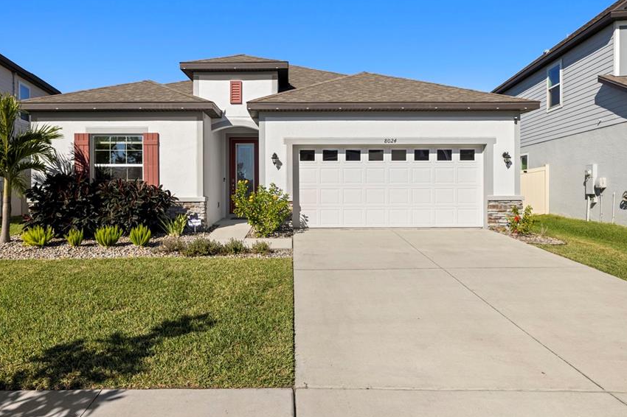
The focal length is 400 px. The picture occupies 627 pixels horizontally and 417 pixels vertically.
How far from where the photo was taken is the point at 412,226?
452 inches

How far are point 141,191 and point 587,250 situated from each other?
32.9 feet

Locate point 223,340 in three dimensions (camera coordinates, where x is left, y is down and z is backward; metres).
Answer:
(0.91, 1.33, -4.06)

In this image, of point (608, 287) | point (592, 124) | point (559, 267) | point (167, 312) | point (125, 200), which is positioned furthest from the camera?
point (592, 124)

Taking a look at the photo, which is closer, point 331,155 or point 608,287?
point 608,287

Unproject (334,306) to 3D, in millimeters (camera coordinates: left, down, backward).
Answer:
(-263, 1260, -5290)

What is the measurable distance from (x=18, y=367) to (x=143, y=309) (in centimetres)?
153

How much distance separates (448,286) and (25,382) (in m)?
5.29

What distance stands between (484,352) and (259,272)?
3.62m

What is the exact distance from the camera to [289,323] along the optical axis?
4597 mm

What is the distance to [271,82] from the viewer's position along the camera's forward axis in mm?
12533

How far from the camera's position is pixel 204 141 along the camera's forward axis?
10.7 meters

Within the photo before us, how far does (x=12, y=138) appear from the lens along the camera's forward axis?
8.33m

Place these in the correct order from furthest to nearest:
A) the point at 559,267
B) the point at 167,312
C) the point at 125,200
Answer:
1. the point at 125,200
2. the point at 559,267
3. the point at 167,312

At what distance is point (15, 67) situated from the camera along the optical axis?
48.4 ft

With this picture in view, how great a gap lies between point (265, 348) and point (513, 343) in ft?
8.23

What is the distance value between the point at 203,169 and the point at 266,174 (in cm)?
170

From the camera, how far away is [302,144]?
11.1 meters

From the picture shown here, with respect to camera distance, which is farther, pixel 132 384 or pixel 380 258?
pixel 380 258

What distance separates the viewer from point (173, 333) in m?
4.22

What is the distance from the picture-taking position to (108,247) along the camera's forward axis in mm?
8238

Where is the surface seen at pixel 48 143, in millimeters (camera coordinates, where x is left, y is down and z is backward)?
(6174, -1520, -9002)

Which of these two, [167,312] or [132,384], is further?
[167,312]
